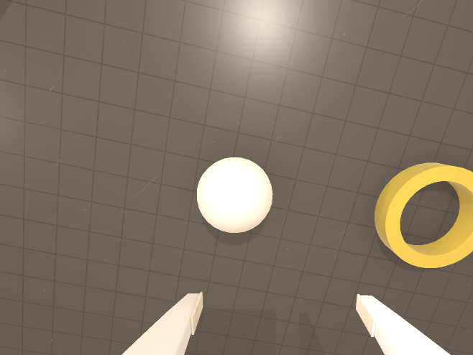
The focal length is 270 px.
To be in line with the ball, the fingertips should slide 28 millimetres to the left.
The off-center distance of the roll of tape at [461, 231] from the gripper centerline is 198 millimetres to the right.
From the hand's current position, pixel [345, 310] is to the right.
